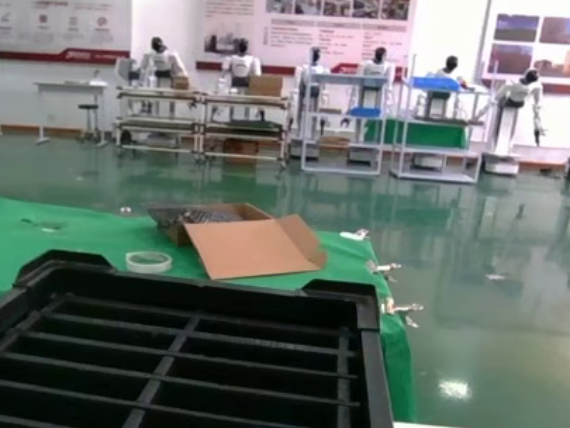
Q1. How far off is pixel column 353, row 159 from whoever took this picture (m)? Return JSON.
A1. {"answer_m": 6.13}

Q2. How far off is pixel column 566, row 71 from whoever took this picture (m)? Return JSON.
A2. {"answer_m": 6.43}

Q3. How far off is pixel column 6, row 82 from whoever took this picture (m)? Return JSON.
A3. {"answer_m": 6.99}

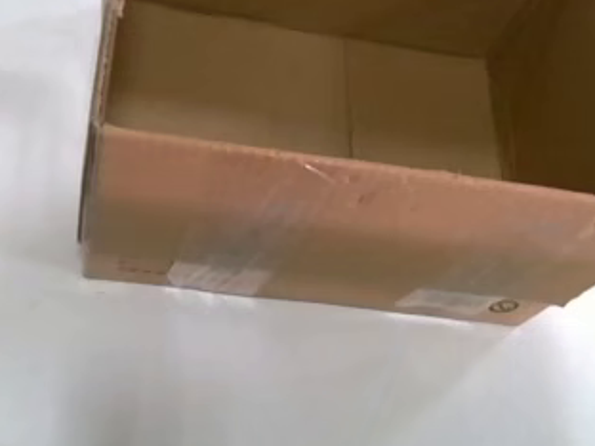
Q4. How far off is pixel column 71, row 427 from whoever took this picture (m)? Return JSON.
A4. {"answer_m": 0.42}

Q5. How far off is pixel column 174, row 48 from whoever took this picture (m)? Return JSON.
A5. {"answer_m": 0.57}

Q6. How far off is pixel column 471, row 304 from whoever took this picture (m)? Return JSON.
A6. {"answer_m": 0.50}

